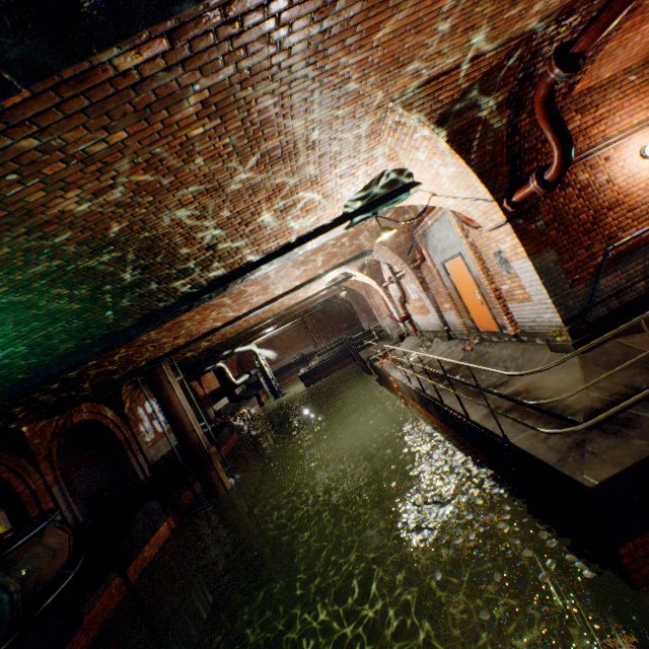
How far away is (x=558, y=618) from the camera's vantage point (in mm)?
6352

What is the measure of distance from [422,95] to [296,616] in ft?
46.5

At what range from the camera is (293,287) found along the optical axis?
10805 mm

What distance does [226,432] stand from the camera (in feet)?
66.3

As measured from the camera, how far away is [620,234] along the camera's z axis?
19.3 feet

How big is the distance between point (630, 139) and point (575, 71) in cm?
360

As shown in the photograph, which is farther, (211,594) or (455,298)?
(211,594)

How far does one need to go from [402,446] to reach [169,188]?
16767 mm

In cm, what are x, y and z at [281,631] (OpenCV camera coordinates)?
(-138, 981, 1038)

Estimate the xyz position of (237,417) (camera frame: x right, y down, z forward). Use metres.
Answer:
(-6.46, 6.91, 24.17)

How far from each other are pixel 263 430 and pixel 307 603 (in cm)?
1732

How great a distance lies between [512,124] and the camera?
486 cm

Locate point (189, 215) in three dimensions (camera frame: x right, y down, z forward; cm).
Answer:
(-163, -131, 391)

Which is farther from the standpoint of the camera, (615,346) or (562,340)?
(562,340)

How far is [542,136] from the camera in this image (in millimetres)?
5160

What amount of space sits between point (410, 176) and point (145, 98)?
4.72m

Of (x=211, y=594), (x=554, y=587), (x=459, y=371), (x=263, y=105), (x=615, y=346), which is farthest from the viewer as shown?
(x=211, y=594)

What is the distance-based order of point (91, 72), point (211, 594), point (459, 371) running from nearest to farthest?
point (91, 72), point (459, 371), point (211, 594)

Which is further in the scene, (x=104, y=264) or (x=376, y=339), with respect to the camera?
(x=376, y=339)

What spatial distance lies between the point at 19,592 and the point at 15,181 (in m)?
6.35

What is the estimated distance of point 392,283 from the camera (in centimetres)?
1413

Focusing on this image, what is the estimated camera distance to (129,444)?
15.2 meters

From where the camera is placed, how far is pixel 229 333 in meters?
15.2
